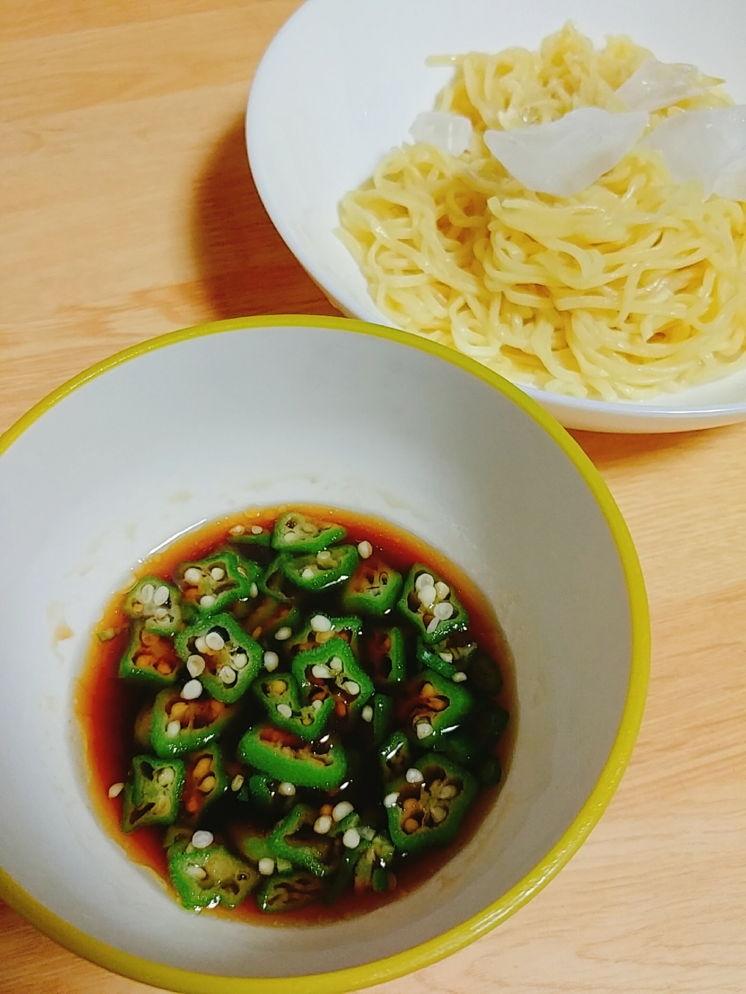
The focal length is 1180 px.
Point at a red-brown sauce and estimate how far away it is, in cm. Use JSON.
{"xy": [126, 701], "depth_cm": 23.3}
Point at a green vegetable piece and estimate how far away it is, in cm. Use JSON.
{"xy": [294, 758], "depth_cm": 22.5}
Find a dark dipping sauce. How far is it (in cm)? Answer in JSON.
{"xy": [356, 734], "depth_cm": 23.1}
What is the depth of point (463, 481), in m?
0.243
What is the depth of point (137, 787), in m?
0.220
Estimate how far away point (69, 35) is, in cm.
34.2
